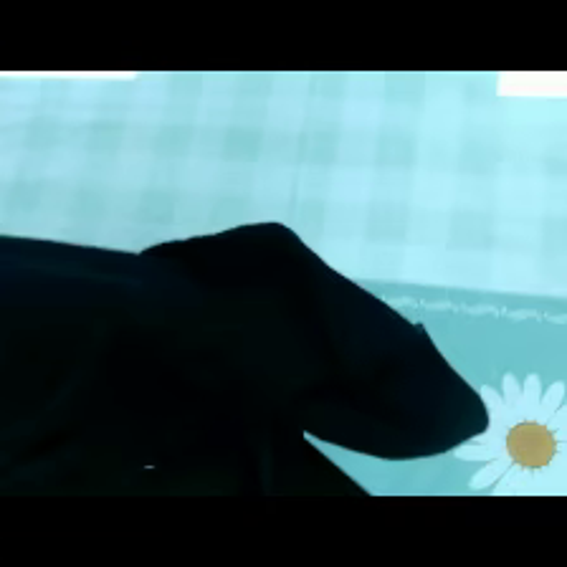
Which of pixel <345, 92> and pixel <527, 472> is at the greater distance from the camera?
pixel <345, 92>
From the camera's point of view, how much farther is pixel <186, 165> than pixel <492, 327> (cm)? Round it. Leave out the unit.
10
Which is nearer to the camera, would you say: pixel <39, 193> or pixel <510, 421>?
pixel <510, 421>
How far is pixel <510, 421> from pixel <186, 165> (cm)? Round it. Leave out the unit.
40
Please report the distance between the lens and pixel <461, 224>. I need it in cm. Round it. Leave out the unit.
55
